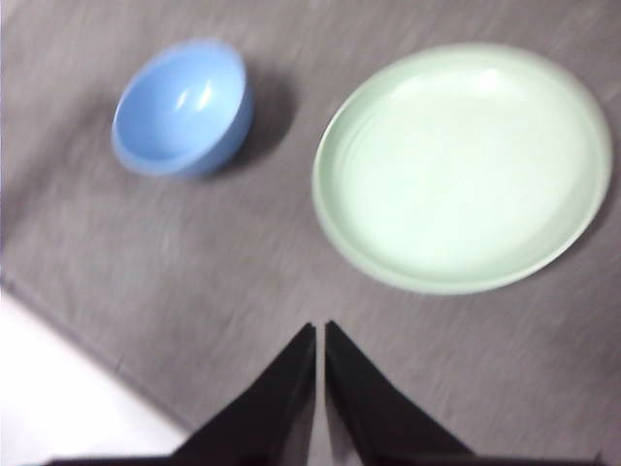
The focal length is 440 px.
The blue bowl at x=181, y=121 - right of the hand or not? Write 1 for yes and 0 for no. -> 0
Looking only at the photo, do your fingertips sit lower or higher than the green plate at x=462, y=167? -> lower
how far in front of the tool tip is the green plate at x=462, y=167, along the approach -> 223 mm
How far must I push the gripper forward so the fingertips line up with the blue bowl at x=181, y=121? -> 351 mm
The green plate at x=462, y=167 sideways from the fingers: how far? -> right by 109 mm
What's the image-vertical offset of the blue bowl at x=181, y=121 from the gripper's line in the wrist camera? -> up by 15 mm
